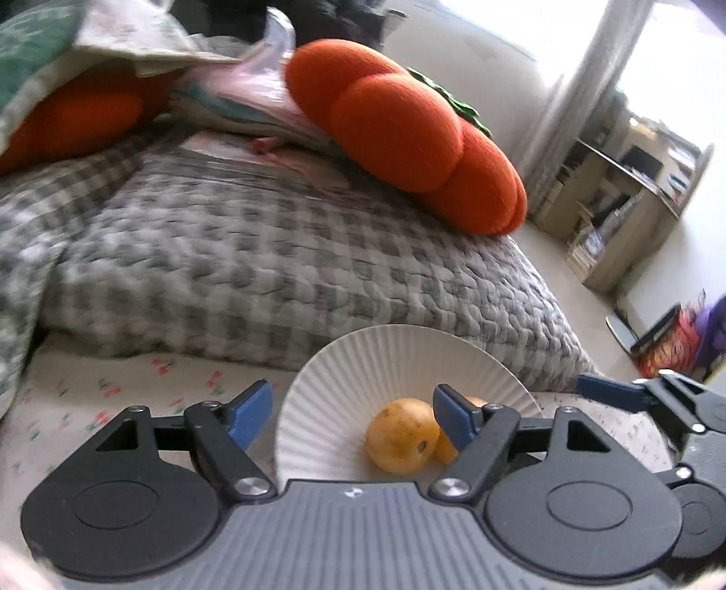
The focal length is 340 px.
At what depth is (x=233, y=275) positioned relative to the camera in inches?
8.75

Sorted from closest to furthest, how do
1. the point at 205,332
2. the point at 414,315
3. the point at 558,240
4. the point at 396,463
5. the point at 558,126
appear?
1. the point at 396,463
2. the point at 205,332
3. the point at 414,315
4. the point at 558,126
5. the point at 558,240

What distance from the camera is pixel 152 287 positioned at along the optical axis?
0.199m

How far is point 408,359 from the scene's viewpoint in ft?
0.837

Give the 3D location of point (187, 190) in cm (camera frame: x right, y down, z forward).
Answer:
(-14.5, -10.5, 26.0)

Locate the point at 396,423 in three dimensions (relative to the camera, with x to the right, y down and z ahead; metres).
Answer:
(0.027, 0.068, 0.195)

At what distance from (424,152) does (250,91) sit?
0.811 ft

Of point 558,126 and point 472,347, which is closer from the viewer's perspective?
point 472,347

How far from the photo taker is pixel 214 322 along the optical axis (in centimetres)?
21.9

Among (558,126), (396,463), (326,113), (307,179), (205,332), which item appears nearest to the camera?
(396,463)

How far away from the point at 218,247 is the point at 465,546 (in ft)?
0.761

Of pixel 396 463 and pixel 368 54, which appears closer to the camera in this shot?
pixel 396 463

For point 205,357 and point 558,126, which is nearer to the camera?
point 205,357

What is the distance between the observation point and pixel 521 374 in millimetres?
306

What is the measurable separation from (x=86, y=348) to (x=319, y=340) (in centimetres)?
18.5

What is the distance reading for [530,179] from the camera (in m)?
1.904

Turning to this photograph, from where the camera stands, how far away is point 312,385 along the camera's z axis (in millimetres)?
206

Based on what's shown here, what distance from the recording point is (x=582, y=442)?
0.074 meters

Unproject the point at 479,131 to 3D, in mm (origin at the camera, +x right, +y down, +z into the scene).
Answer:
(144, -202, 325)

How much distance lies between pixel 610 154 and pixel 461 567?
269.2 centimetres

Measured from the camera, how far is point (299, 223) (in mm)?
277

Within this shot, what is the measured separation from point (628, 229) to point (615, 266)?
0.849 ft

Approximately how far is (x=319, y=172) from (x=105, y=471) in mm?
349
